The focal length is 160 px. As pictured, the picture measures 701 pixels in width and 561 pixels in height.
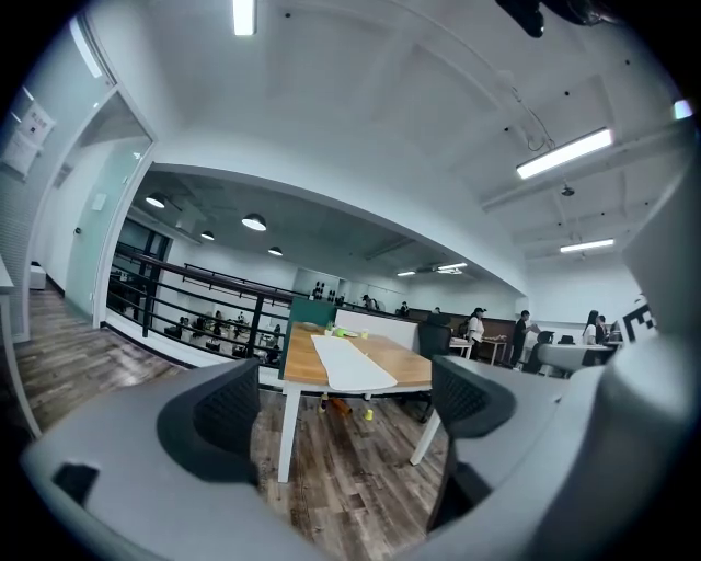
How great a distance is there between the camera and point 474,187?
248.0 centimetres

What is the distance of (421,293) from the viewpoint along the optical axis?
630.8 centimetres

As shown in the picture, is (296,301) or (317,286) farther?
(317,286)

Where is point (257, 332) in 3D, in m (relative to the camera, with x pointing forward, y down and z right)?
(1.521, 0.543, -0.927)

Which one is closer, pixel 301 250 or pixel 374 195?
pixel 374 195

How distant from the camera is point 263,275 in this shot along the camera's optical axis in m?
5.843

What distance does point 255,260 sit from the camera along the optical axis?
576.1cm

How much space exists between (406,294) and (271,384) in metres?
5.955

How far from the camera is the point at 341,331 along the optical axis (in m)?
1.352

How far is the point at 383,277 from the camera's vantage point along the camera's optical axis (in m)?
6.445

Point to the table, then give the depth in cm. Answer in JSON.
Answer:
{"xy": [386, 357], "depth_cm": 102.3}

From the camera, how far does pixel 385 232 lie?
4.660 meters

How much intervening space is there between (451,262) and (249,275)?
728.1 cm

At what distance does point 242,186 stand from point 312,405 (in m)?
4.819

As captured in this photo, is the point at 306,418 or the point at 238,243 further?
the point at 238,243

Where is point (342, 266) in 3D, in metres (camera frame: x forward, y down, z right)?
(6.186, -0.485, -0.240)

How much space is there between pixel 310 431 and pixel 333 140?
3.081 meters

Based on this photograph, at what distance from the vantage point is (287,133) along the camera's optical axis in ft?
5.217
